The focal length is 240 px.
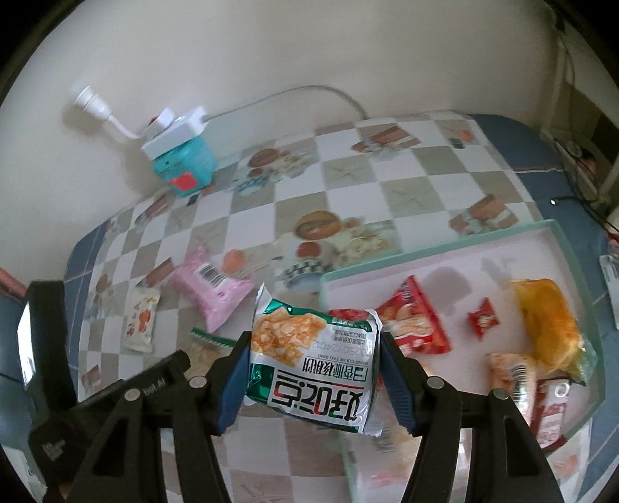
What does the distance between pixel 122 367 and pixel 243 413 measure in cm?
21.4

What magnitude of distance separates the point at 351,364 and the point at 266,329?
0.039 metres

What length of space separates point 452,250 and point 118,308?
18.26 inches

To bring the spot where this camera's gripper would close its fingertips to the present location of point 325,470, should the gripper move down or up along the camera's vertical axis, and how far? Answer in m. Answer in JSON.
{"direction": "down", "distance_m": 0.135}

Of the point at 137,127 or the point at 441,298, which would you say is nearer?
the point at 441,298

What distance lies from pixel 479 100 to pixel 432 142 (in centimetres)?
19.4

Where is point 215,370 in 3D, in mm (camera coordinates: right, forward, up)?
(-37, 78, -37)

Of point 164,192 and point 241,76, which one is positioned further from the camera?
point 164,192

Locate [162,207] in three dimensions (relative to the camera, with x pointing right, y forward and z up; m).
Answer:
(-0.280, 0.365, 0.121)

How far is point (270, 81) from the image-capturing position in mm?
266

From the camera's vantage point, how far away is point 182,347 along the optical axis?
0.770ft

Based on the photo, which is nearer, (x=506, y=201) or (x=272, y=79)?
(x=506, y=201)

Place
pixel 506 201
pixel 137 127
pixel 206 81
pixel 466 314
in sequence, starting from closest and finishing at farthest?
1. pixel 466 314
2. pixel 506 201
3. pixel 206 81
4. pixel 137 127

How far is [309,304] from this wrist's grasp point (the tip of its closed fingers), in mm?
96

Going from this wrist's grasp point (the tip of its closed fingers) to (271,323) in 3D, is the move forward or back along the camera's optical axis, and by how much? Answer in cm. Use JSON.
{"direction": "back", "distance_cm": 3.1}

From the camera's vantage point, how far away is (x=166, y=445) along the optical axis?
184 millimetres

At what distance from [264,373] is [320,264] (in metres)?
0.159

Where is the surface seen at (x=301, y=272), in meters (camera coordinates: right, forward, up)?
(-0.012, 0.241, 0.000)

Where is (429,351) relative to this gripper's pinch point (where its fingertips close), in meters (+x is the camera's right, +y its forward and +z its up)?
(0.090, 0.035, -0.026)

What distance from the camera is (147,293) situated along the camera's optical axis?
10.35 inches

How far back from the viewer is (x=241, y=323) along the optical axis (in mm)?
231

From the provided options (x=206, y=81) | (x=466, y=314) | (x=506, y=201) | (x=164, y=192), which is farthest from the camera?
(x=164, y=192)

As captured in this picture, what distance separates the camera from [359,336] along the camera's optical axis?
101mm

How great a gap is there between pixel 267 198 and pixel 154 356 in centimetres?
25.4

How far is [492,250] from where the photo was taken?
199mm

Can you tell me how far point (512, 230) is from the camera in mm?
180

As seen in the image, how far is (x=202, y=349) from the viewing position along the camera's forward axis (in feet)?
0.678
